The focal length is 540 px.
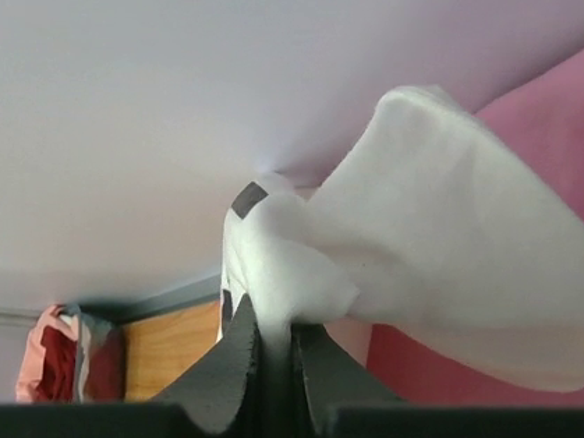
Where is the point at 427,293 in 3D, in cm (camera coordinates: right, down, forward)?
(3.6, 2.0, 14.3)

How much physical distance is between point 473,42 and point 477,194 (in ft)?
0.30

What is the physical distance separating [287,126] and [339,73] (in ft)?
0.18

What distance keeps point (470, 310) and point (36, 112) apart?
0.23 meters

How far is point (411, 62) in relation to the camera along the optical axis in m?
0.22

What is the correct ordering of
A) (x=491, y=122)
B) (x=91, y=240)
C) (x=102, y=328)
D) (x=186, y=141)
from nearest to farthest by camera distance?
(x=491, y=122) → (x=186, y=141) → (x=91, y=240) → (x=102, y=328)

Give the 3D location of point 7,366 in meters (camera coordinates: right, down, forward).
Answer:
(-0.542, 0.280, 1.007)

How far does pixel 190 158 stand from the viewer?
1.040 feet

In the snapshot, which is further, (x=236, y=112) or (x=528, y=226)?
(x=236, y=112)

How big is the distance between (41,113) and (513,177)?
0.747ft

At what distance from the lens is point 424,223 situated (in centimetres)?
14.2

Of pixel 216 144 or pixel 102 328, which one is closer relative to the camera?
pixel 216 144

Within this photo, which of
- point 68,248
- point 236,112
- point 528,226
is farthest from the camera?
point 68,248

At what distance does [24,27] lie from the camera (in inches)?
8.06

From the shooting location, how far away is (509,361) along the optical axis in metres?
0.15

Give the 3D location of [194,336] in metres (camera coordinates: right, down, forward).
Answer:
(-0.116, 0.140, 0.635)

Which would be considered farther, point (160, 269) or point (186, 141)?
point (160, 269)

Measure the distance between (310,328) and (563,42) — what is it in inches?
6.30

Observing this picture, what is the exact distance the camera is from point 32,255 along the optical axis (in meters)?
0.57

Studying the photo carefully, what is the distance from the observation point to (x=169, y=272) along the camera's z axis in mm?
628

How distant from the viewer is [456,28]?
0.20 m

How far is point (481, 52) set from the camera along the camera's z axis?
213 mm

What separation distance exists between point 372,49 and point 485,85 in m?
0.06
